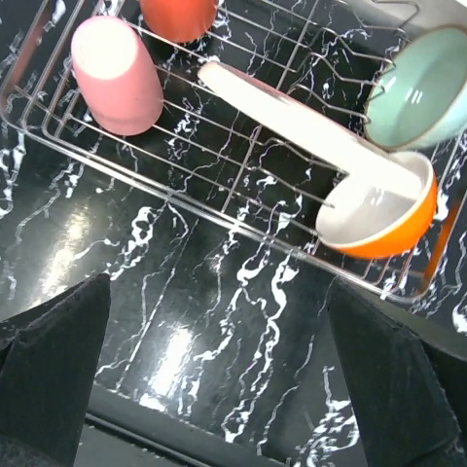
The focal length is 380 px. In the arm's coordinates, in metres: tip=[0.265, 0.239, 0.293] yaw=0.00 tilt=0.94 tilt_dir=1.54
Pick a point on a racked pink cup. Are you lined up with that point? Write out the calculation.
Racked pink cup: at (116, 75)
Spot straight below the gripper: (209, 272)
Gap right in the picture ~ -0.075 m
Gap up in the picture ~ 0.158 m
Picture right, in the arm's axes = (cos(yaw), sin(yaw)) = (cos(0.00), sin(0.00)) = (1.000, 0.000)
Picture up, in the arm's axes = (-sin(yaw), cos(yaw)) = (0.000, 1.000)
Move = gap right * picture right + gap up * picture up = -0.075 * (1.000, 0.000) + 0.158 * (0.000, 1.000) = (-0.075, 0.158) m
Target = tip + move = (0.265, 0.239) + (-0.075, 0.158) = (0.190, 0.397) m
Distance to move = sqrt((-0.075)**2 + 0.158**2) = 0.175 m
Lined up (within 0.02 m)? 0.175 >= 0.02, so no
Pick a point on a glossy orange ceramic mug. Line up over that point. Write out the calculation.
Glossy orange ceramic mug: at (181, 21)
Spot straight below the gripper: (209, 272)
Gap right in the picture ~ -0.028 m
Gap up in the picture ~ 0.248 m
Picture right, in the arm's axes = (cos(yaw), sin(yaw)) = (cos(0.00), sin(0.00)) = (1.000, 0.000)
Picture up, in the arm's axes = (-sin(yaw), cos(yaw)) = (0.000, 1.000)
Move = gap right * picture right + gap up * picture up = -0.028 * (1.000, 0.000) + 0.248 * (0.000, 1.000) = (-0.028, 0.248) m
Target = tip + move = (0.265, 0.239) + (-0.028, 0.248) = (0.237, 0.487) m
Distance to move = sqrt((-0.028)**2 + 0.248**2) = 0.250 m
Lined up to begin with (within 0.02 m)? 0.250 >= 0.02, so no
